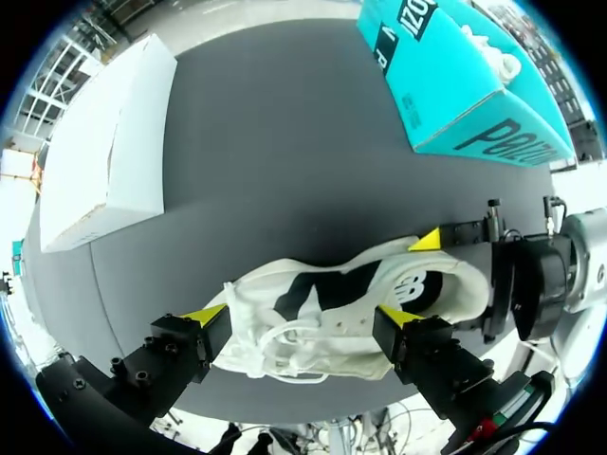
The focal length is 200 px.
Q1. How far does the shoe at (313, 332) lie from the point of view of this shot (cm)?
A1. 12.8

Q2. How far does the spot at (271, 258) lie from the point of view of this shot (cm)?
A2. 21.5

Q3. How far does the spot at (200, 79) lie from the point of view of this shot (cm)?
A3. 20.6

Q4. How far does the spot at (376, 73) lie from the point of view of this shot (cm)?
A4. 20.7

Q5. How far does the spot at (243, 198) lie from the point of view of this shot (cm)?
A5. 21.3

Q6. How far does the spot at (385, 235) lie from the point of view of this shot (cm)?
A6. 21.5

